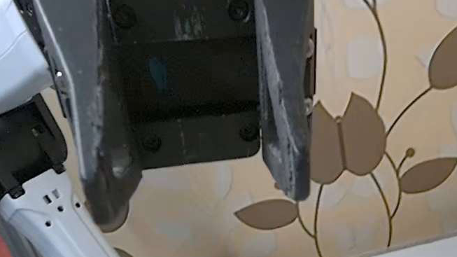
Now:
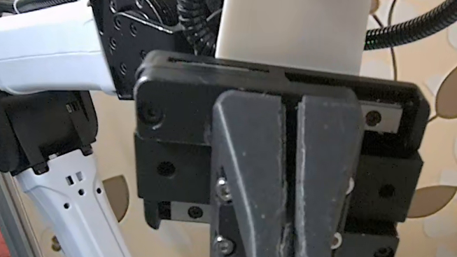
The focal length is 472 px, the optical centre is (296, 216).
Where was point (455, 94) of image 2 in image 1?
[448, 63]
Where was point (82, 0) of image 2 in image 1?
moved
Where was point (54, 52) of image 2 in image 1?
moved
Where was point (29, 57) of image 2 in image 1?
moved
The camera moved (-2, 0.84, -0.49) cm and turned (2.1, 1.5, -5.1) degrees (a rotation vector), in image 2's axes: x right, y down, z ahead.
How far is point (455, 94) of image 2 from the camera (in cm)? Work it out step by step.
Match in image 1: (448, 63)
Lens distortion: small, but non-square pixels can throw off triangulation
Depth by eye: about 77.4 cm
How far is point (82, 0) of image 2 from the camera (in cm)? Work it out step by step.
Match in image 1: it moved, so can't triangulate
Depth by eye: about 28.9 cm
